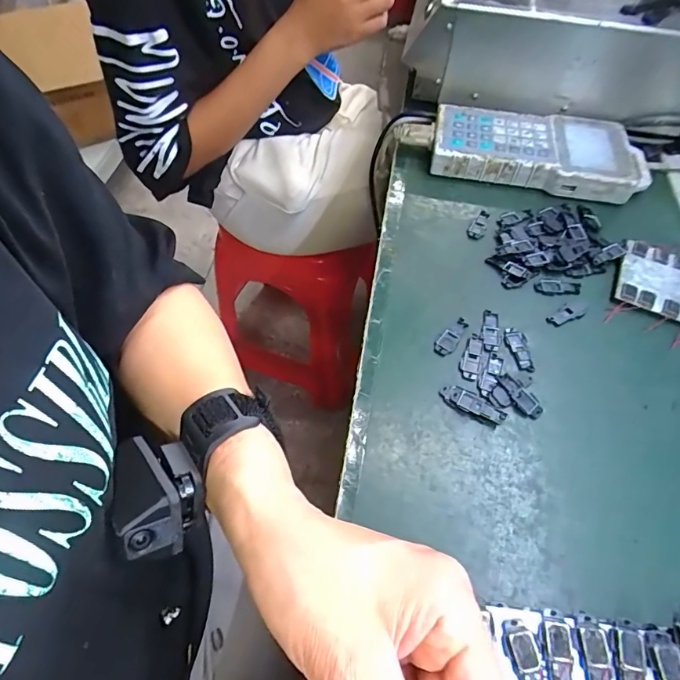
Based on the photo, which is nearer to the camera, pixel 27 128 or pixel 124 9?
pixel 27 128

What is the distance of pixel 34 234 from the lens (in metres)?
0.214

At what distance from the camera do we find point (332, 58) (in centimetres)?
67.6

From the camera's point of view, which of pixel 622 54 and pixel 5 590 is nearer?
pixel 5 590

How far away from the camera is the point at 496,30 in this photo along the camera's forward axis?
1.548 ft

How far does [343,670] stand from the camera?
15.4 cm

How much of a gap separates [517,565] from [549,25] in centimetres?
49.3

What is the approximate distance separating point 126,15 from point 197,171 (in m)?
0.209

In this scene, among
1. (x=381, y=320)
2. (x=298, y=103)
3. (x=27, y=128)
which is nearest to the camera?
(x=27, y=128)

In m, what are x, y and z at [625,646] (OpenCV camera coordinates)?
(0.142, 0.153, 0.228)

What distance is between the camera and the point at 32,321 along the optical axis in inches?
7.31

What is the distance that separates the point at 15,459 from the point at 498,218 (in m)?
0.423

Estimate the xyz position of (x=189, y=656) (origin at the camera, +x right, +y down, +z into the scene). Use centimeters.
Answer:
(-10.5, 22.1, 31.9)

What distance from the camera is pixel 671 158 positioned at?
0.511 meters

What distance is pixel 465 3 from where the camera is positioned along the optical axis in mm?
468

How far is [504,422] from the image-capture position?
33.2 cm

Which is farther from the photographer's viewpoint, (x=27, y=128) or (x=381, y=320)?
(x=381, y=320)

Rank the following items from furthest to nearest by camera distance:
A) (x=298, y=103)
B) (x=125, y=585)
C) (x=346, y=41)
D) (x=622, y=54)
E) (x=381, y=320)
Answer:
(x=298, y=103), (x=346, y=41), (x=622, y=54), (x=381, y=320), (x=125, y=585)

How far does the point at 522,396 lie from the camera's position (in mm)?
341

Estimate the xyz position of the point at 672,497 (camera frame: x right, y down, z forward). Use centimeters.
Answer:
(22.4, 10.6, 30.7)

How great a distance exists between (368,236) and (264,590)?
599mm

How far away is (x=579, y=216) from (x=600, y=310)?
11.1 cm

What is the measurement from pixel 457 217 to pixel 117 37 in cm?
41.3
